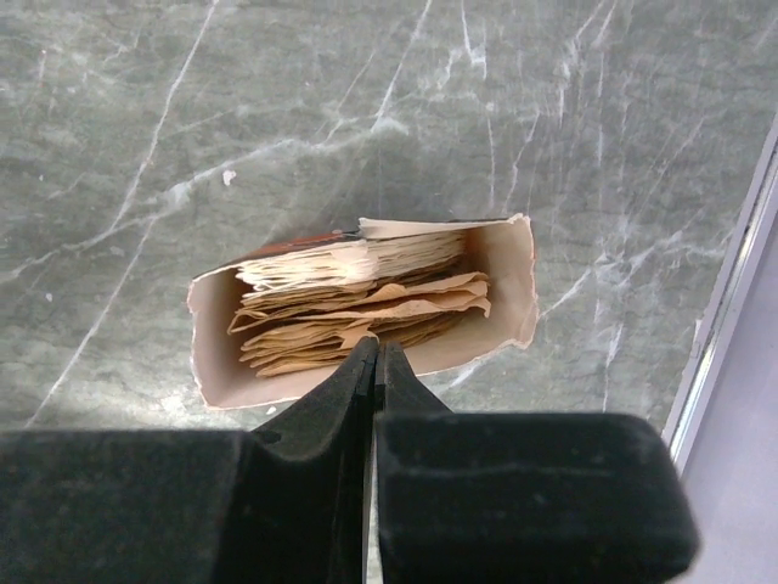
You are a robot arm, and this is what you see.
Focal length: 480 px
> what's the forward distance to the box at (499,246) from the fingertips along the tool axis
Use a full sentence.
The forward distance from the fingertips along the gripper's axis to the box at (499,246) is 6.9cm.
